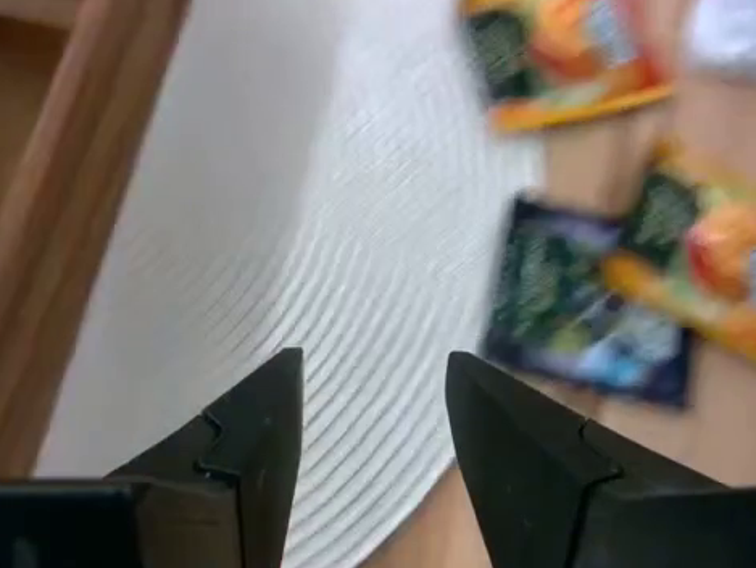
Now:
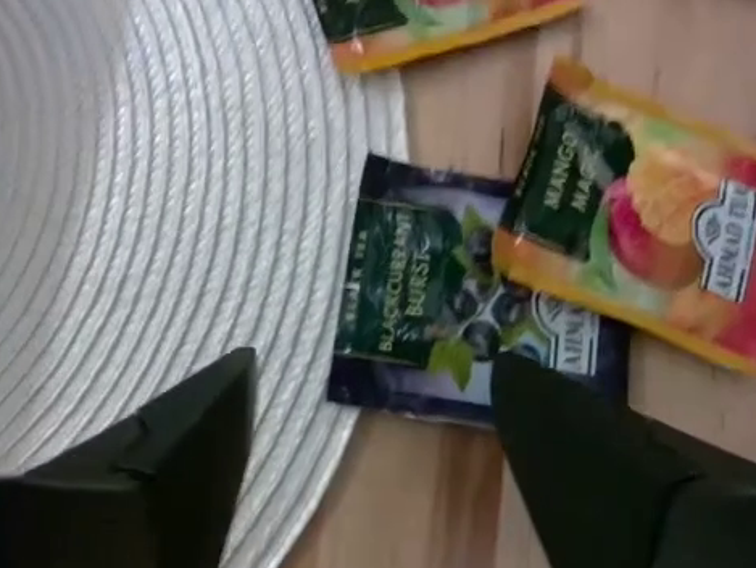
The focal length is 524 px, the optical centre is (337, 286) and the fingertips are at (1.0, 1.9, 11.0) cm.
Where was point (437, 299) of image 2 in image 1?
[560, 300]
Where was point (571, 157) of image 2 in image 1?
[664, 208]
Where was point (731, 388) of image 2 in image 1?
out of view
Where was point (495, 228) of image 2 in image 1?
[603, 252]
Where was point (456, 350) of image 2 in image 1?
[571, 336]
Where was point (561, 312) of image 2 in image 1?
[647, 315]
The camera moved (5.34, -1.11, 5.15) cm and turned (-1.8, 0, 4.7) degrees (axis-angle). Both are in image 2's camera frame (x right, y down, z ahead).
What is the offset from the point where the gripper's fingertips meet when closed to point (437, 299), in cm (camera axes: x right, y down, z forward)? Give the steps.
Match in image 1: (560, 300)
Lens distortion: small
Without the rotation = (560, 300) rotated by (1.8, 0, -4.7) degrees = (560, 265)
Disparity in x = 560 − 437 = 123 px
Pixels from centre = 560 − 337 = 223 px
Depth = (focal length × move right − pixels from centre × move ahead) ÷ disparity = (524 × 5.34 − 223 × 5.15) ÷ 123 = (2798.16 − 1148.45) ÷ 123 = 1649.71 ÷ 123 = 13.4 cm
Right of the camera = (x − centre x) × depth ÷ focal length = (437 − 337) × 13.4 ÷ 524 = 2.6 cm
Down from the camera = (y − centre y) × depth ÷ focal length = (299 − 286) × 13.4 ÷ 524 = 0.3 cm
Offset = (right, down, depth) − fingertips = (2.6, 0.3, 13.4) − (1.0, 1.9, 11.0) = (1.6, -1.6, 2.4) cm
If I closed now, would that point be between the fingertips? no
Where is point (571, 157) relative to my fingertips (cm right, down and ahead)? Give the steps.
Match in image 1: (664, 208)
Lens distortion: small
Without the rotation = (664, 208) rotated by (1.8, 0, -4.7) degrees = (658, 164)
Disparity in x = 658 − 571 = 87 px
Pixels from centre = 658 − 337 = 321 px
Depth = (focal length × move right − pixels from centre × move ahead) ÷ disparity = (524 × 5.34 − 321 × 5.15) ÷ 87 = (2798.16 − 1653.15) ÷ 87 = 1145.01 ÷ 87 = 13.2 cm
Right of the camera = (x − centre x) × depth ÷ focal length = (571 − 337) × 13.2 ÷ 524 = 5.9 cm
Down from the camera = (y − centre y) × depth ÷ focal length = (157 − 286) × 13.2 ÷ 524 = -3.2 cm
Offset = (right, down, depth) − fingertips = (5.9, -3.2, 13.2) − (1.0, 1.9, 11.0) = (4.9, -5.1, 2.2) cm
If I closed now, would that point be between the fingertips? no
